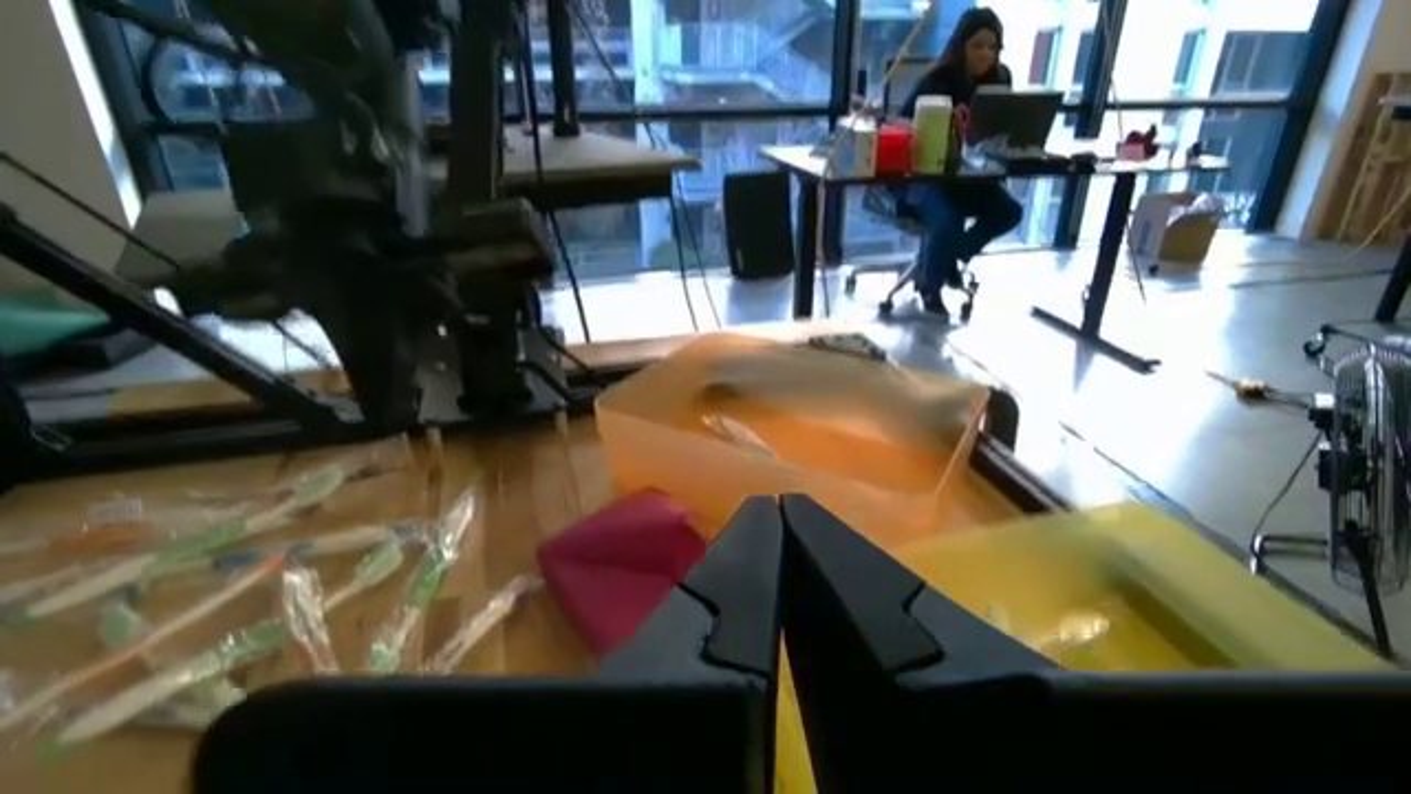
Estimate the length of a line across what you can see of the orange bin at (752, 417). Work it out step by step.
Real size ≈ 27.5 cm
Edges: (598, 413), (950, 474)
Apparent size = √((950 - 598)² + (474 - 413)²) = 357 px
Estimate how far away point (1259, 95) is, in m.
4.259
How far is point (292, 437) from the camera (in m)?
0.585
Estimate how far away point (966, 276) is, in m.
3.503
